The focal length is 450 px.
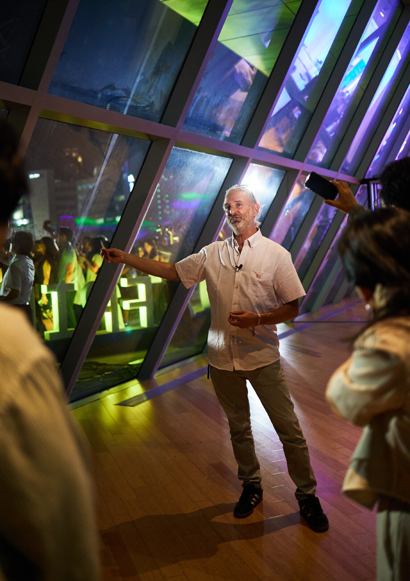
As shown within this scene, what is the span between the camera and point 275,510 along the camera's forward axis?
2625mm

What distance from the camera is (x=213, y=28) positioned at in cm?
370

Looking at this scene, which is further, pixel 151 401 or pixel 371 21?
pixel 371 21

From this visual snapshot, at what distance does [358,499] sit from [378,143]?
8.56 metres

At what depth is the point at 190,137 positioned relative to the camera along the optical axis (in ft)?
12.8

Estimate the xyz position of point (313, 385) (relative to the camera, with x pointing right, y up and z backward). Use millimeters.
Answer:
(1194, -1044, -4918)

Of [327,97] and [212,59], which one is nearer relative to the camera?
[212,59]

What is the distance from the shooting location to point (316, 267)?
352 inches

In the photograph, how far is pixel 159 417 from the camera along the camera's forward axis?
4.06 metres

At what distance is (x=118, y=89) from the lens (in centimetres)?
356

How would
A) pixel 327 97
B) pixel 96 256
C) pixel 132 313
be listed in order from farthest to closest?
pixel 327 97
pixel 132 313
pixel 96 256

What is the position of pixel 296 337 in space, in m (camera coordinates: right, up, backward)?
(1.52, -0.77, -7.39)

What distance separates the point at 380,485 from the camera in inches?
43.3

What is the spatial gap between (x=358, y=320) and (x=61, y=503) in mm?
9001

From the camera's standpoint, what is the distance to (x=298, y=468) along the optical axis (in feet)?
8.21

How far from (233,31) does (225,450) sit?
391 centimetres

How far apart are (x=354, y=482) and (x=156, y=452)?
8.19ft

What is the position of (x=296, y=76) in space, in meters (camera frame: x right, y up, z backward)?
(1.17, 2.71, -5.66)

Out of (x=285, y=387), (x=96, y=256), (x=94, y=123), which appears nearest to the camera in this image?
(x=285, y=387)

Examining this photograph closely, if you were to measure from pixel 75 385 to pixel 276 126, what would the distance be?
3963 millimetres

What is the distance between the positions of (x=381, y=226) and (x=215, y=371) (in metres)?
1.71

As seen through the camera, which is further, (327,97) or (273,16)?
(327,97)

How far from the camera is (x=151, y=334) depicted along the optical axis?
5.20 metres
